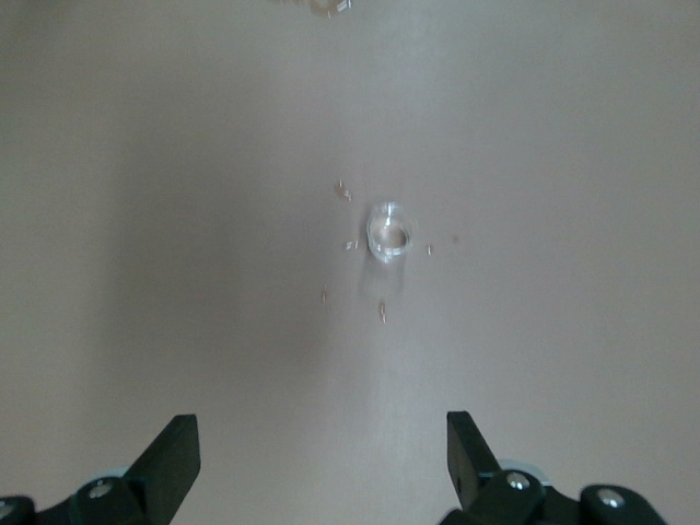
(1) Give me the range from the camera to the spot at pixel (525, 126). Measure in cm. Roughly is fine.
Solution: 50
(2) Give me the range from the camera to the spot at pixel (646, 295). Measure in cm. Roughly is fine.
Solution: 46
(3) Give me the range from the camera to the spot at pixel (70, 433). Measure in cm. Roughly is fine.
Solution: 44
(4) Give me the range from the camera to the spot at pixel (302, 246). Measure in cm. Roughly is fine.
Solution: 48
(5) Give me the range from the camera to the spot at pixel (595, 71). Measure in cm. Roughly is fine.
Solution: 52
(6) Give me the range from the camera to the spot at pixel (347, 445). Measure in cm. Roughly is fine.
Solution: 44
